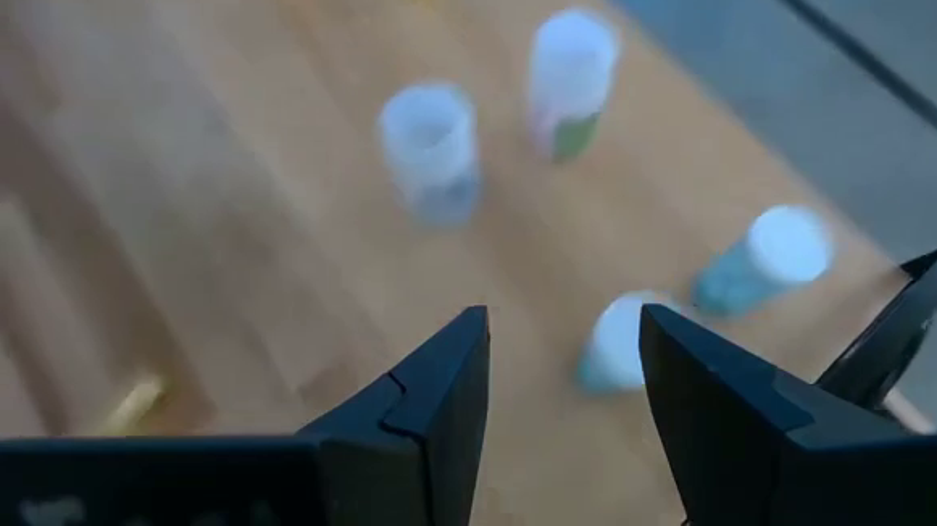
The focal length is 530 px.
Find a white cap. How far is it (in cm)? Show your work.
Position in the image: (787, 237)
Endpoints: (761, 216), (820, 275)
Apparent size = √((820 - 761)² + (275 - 216)²) = 83 px
Real size ≈ 2.6 cm
Depth = focal length × real size / apparent size = 530 × 2.6 / 83 = 16.6 cm
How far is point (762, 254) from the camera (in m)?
0.167
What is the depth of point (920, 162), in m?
1.423
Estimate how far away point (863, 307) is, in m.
0.227
